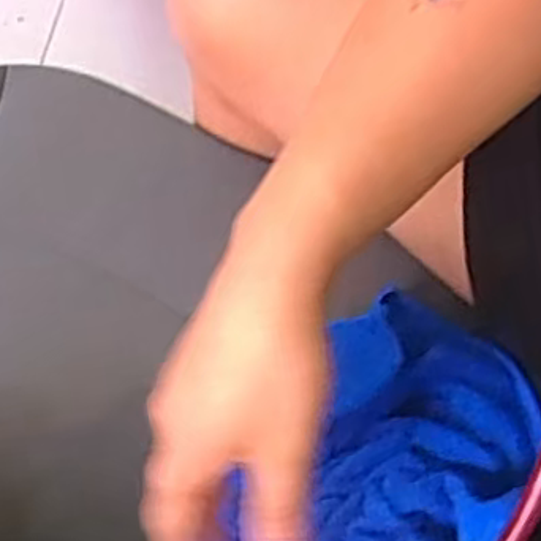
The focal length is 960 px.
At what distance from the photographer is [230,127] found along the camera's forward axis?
2.025 feet

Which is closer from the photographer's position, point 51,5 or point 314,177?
point 314,177

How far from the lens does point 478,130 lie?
421mm

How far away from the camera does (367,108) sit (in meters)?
0.390

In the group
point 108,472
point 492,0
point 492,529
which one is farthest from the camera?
point 108,472

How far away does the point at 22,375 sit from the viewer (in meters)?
0.579

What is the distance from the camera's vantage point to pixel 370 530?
52.5 centimetres

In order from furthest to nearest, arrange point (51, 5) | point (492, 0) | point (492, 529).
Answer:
point (51, 5)
point (492, 529)
point (492, 0)

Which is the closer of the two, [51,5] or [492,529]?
[492,529]

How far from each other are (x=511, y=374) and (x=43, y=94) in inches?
13.95

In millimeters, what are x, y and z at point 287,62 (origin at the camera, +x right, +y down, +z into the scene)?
(8, -109, 511)

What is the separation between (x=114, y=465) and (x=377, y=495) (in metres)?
0.161

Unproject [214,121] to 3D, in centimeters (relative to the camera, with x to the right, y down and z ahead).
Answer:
(-3.7, -9.6, 62.5)

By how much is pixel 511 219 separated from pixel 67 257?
0.890ft

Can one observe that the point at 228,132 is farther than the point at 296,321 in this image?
Yes

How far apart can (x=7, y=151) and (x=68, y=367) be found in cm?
15.3

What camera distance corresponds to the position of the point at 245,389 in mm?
409

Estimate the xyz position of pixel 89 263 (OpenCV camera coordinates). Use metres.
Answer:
(-0.113, -0.004, 0.593)

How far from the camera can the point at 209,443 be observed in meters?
0.417

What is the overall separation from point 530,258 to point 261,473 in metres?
0.257

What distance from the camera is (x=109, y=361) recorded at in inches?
23.01

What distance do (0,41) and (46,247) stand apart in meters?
0.565

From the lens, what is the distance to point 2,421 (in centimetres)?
57.4
